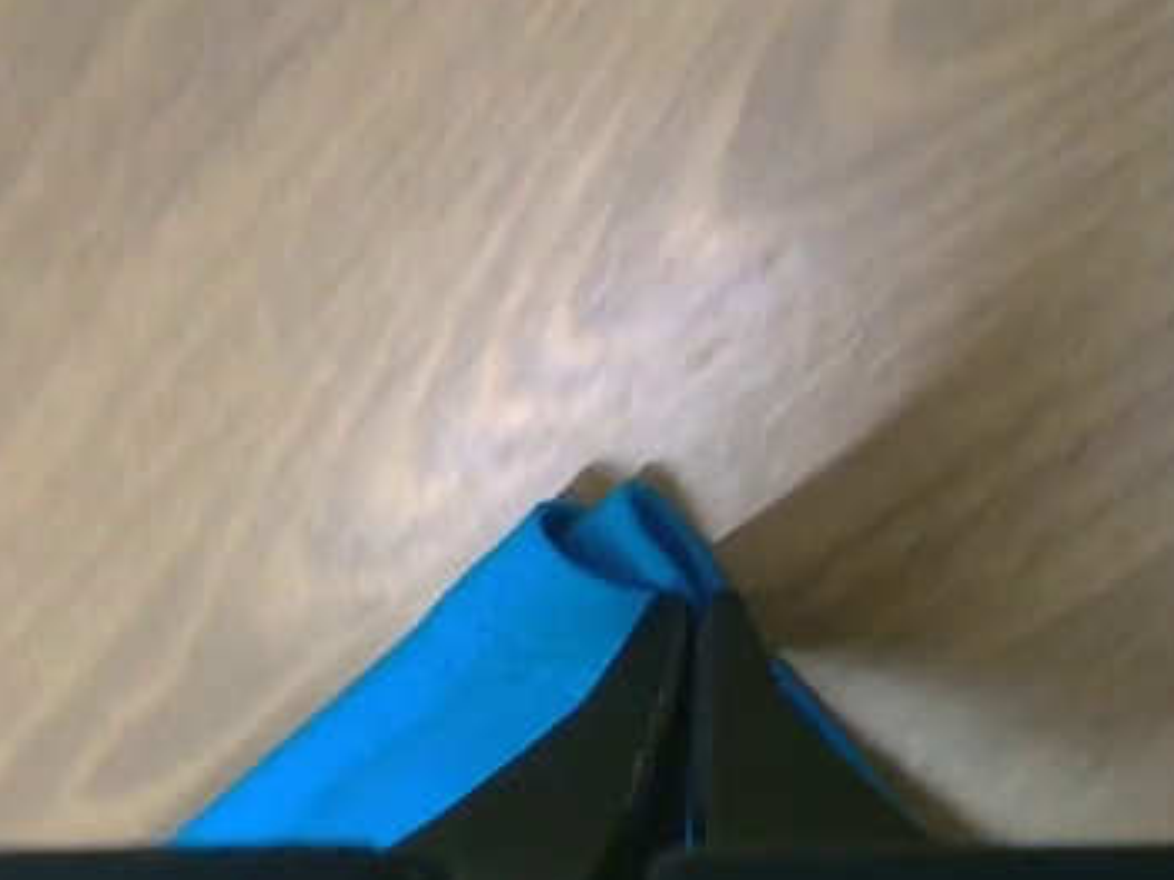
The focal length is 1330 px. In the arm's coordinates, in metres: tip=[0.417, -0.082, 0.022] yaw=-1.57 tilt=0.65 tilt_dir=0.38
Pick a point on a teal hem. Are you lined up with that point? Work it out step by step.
Teal hem: at (453, 680)
Where the gripper would land if lowered vertically: (714, 607)
Offset right in the picture ≈ -0.033 m
Offset up in the picture ≈ -0.012 m
Picture right, in the arm's axes = (cos(yaw), sin(yaw)) = (cos(-1.57), sin(-1.57)) = (0.001, -1.000)
Picture up, in the arm's axes = (-sin(yaw), cos(yaw)) = (1.000, 0.001)
Move = offset right × picture right + offset up × picture up = -0.033 × (0.001, -1.000) + (-0.012) × (1.000, 0.001) = (-0.012, 0.033) m
Goal = tip + move = (0.417, -0.082) + (-0.012, 0.033) = (0.405, -0.049) m
Length of the move = √((-0.012)² + 0.033²) = 0.035 m
Lined up (within 0.02 m)? 0.035 ≥ 0.02, so no
